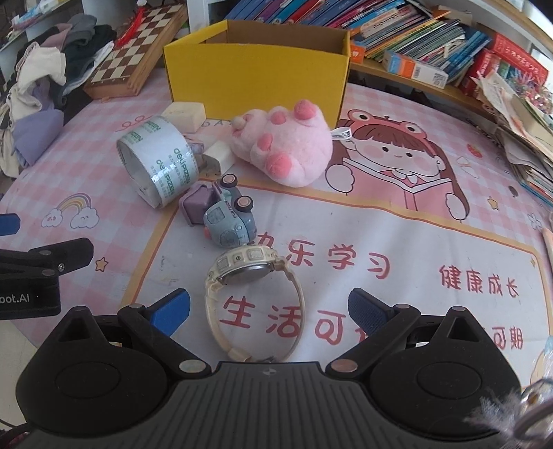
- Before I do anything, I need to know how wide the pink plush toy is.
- 3.7 in.
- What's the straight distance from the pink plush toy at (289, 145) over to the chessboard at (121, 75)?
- 15.9 in.
